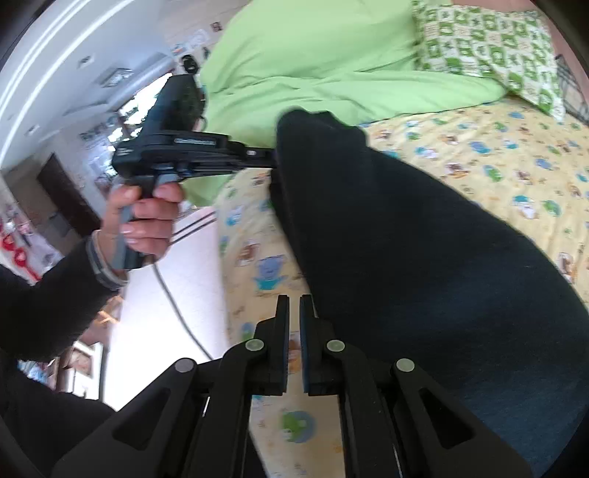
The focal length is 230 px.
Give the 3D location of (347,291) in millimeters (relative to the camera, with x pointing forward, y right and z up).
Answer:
(138, 35, -31)

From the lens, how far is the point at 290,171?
7.80 inches

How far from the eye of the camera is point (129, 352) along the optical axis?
1387mm

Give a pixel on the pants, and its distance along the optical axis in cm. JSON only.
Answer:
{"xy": [405, 238], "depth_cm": 14.2}

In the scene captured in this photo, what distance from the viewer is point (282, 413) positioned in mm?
121

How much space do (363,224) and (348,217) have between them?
0.58 inches

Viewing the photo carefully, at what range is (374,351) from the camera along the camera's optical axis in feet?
0.381

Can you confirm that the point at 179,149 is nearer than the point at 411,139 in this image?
Yes

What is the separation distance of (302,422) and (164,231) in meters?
0.198

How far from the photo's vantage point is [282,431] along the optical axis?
0.111 metres

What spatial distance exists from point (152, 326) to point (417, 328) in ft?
6.422

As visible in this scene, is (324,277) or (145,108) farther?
(145,108)

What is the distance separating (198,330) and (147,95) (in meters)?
4.405

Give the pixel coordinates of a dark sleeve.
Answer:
[44, 302]

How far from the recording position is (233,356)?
0.069 m

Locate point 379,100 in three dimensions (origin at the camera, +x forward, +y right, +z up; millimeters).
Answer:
(308, 147, 241)

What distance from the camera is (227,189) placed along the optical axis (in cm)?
35.1

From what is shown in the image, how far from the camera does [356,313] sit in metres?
0.128

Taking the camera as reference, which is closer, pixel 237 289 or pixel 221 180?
pixel 237 289
